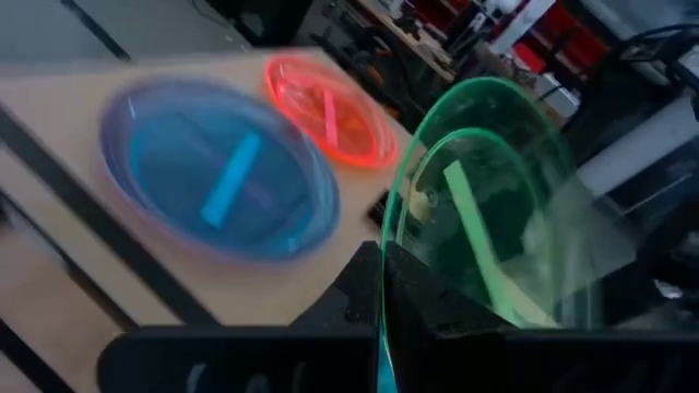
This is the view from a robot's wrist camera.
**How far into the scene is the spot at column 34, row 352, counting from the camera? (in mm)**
234 mm

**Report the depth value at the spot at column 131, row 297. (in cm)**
15.2 cm

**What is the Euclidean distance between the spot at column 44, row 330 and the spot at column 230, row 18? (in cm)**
263.0 cm

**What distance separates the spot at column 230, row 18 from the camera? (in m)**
2.417 m

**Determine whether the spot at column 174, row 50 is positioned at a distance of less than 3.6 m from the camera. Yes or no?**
Yes

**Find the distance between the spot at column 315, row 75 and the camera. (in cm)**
38.7 cm

